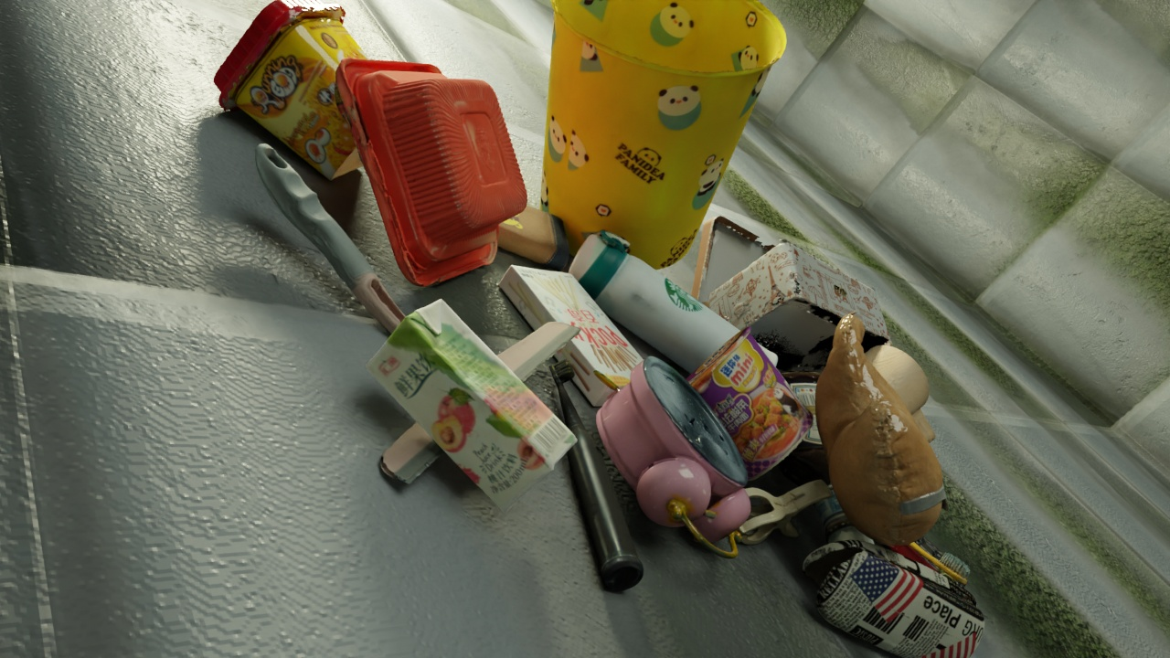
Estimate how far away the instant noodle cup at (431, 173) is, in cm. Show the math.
Edge pixels: (361, 59), (440, 282)
Real size across the line of sight ~ 19.8 cm
Size in the image = sqrt((440 - 361)**2 + (282 - 59)**2) = 237 px
Focal length ~ 840 px
Depth = focal length * real size / size in the image = 840 * 19.8 / 237 = 70.2 cm
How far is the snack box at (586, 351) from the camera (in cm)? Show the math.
Edge pixels: (514, 264), (613, 391)
Real size across the line of sight ~ 14.3 cm
Size in the image = sqrt((613 - 514)**2 + (391 - 264)**2) = 161 px
Depth = focal length * real size / size in the image = 840 * 14.3 / 161 = 74.6 cm
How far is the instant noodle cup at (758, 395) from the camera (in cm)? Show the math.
Edge pixels: (711, 355), (785, 458)
Real size across the line of sight ~ 11.0 cm
Size in the image = sqrt((785 - 711)**2 + (458 - 355)**2) = 127 px
Depth = focal length * real size / size in the image = 840 * 11.0 / 127 = 72.8 cm
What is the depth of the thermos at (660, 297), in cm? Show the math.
Edge pixels: (579, 249), (713, 354)
Real size across the line of sight ~ 17.1 cm
Size in the image = sqrt((713 - 579)**2 + (354 - 249)**2) = 170 px
Depth = focal length * real size / size in the image = 840 * 17.1 / 170 = 84.5 cm
